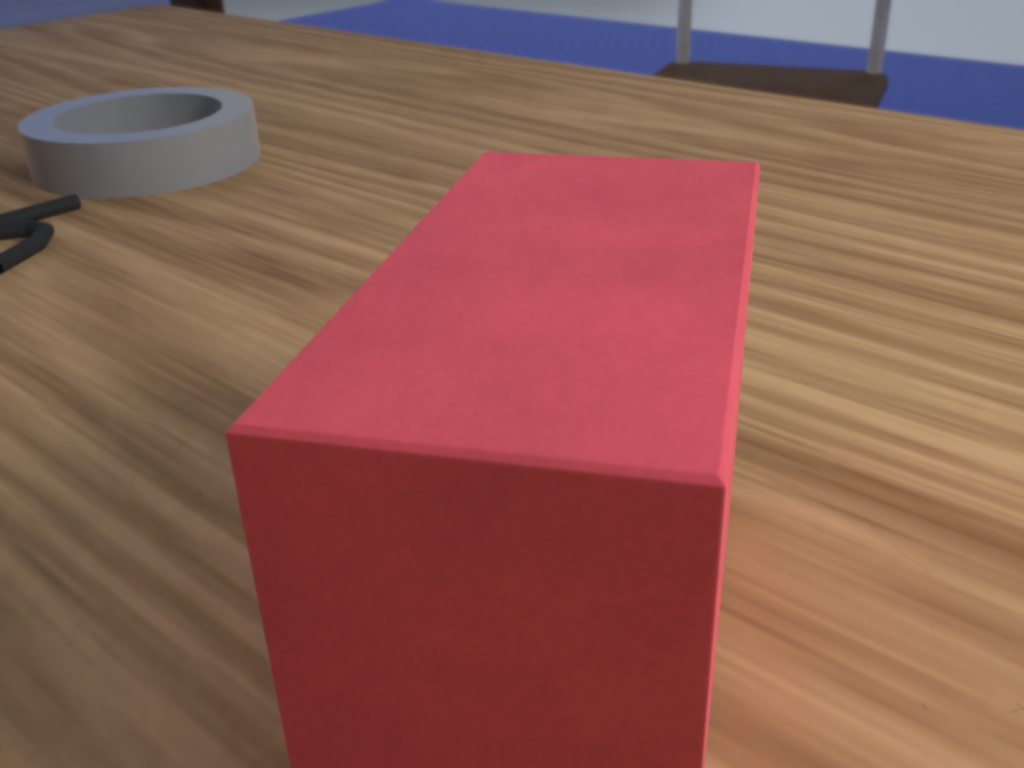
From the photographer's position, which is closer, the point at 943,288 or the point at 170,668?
the point at 170,668

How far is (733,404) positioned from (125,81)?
630mm

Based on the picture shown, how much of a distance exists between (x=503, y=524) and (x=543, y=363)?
23mm

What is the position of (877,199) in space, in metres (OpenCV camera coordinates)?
(0.146, -0.074, 0.407)

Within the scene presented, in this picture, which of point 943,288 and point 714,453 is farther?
point 943,288

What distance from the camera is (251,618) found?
0.202m

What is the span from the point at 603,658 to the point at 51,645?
0.423ft

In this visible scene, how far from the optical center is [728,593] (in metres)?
0.204

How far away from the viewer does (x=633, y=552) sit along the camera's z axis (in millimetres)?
108

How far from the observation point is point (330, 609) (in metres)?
0.123

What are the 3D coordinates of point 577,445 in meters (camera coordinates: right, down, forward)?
(0.007, 0.007, 0.108)

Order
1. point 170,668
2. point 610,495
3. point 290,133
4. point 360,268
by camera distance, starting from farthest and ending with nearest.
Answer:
point 290,133, point 360,268, point 170,668, point 610,495

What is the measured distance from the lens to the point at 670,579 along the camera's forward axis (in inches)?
4.29

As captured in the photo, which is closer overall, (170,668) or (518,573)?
(518,573)

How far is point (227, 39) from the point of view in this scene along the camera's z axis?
77.0 cm

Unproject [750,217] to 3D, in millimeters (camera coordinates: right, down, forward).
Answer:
(39, -27, 168)

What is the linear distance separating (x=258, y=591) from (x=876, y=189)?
0.360 metres

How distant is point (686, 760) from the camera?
12.1 cm

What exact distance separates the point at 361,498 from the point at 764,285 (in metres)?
0.248

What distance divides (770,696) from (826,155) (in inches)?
13.31

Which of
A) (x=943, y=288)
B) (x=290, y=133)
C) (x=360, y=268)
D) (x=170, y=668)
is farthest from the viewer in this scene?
(x=290, y=133)

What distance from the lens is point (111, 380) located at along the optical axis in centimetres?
29.2

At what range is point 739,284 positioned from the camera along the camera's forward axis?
0.144 metres
